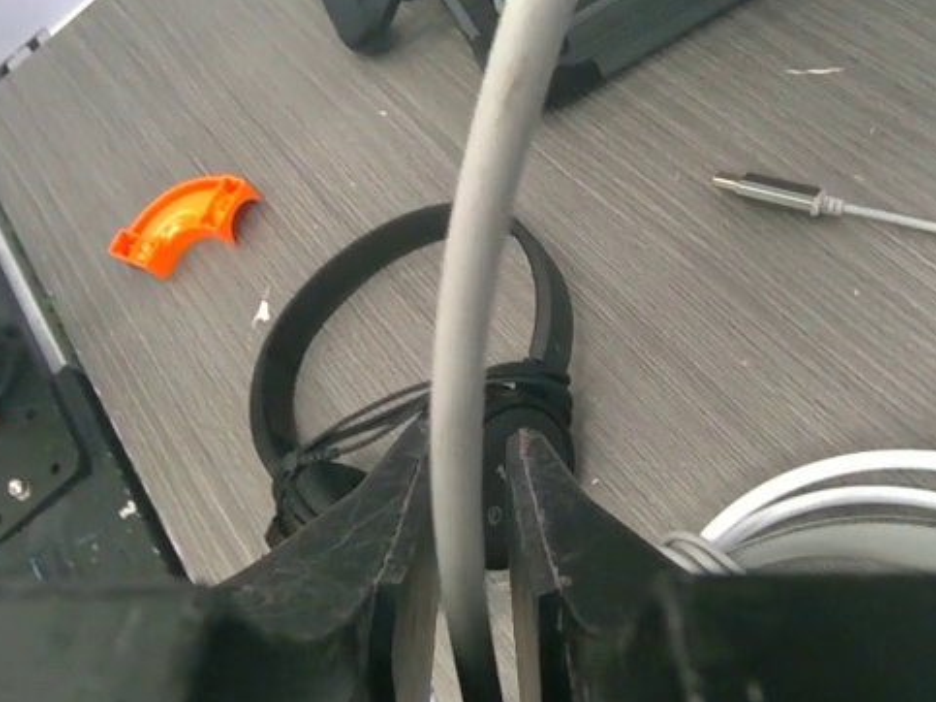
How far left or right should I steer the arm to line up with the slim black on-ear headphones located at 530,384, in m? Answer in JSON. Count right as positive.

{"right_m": 0.02}

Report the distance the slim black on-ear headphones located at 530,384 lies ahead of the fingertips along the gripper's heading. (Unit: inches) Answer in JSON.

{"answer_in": 4}

